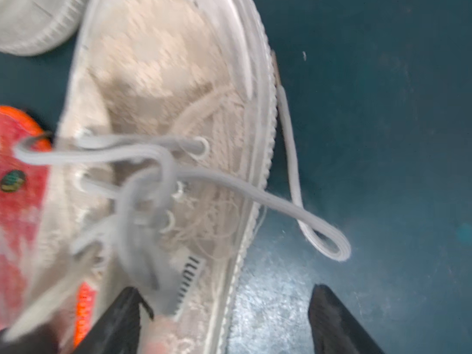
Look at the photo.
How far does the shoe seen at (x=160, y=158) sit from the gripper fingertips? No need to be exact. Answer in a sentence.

The shoe seen at (x=160, y=158) lies roughly 0.05 meters from the fingertips.

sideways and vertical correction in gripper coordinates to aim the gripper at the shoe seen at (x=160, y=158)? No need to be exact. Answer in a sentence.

To center the shoe seen at (x=160, y=158) on the tool axis, the gripper moves 0.02 meters to the left and 0.03 meters up.

